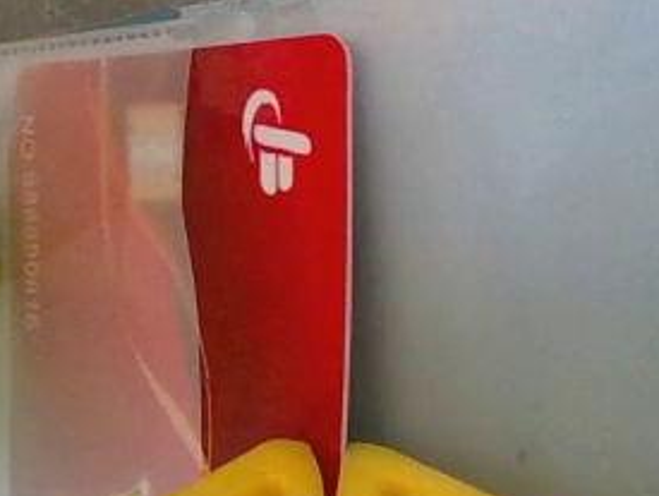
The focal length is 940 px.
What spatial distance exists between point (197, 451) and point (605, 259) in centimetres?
4.9

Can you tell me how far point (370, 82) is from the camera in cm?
9.8

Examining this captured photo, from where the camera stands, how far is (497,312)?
92 mm

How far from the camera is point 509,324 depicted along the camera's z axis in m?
0.092

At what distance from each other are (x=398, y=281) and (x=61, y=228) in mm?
46

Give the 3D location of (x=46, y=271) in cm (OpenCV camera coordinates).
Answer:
(-3.6, 0.3, 12.1)

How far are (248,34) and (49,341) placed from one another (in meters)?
0.048

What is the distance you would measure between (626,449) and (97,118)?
2.74 inches

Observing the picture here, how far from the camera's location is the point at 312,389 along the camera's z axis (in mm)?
93

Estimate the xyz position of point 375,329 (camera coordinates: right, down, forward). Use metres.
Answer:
(0.005, 0.008, 0.100)

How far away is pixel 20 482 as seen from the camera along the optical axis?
5.10 inches

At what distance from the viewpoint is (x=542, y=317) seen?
9.0 cm

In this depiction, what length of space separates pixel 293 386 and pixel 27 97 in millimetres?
57

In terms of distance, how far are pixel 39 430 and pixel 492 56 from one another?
3.02 inches

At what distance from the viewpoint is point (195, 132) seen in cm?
10.1

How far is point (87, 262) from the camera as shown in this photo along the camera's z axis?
0.116 metres

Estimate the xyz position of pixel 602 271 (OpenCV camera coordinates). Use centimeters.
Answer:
(2.5, 0.2, 8.6)

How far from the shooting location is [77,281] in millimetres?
117
